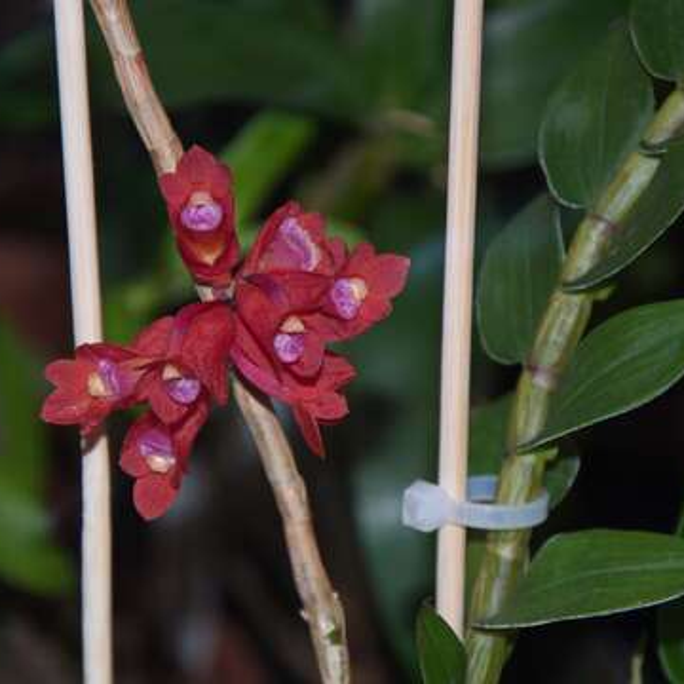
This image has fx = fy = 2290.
Is the point at (578, 323) at a shallower depth than the point at (156, 38)?
Yes
Could you figure out which of the point at (2, 479) and the orchid flower cluster is farther away?
The point at (2, 479)
What depth does the camera see the white plastic zip tie near (470, 512) at?
336 millimeters
Is the point at (665, 44) in excess of 200 millimeters from the lens?
Yes
Tell me how far it is between the orchid flower cluster near (228, 333) and the white plastic zip tie near (470, 512).
52 millimeters
What is the Euclidean distance between the point at (578, 323) and the point at (2, 479)?
186 millimeters
What is the Euclidean distance between the point at (156, 38) and the point at (665, 44)?
155 millimeters
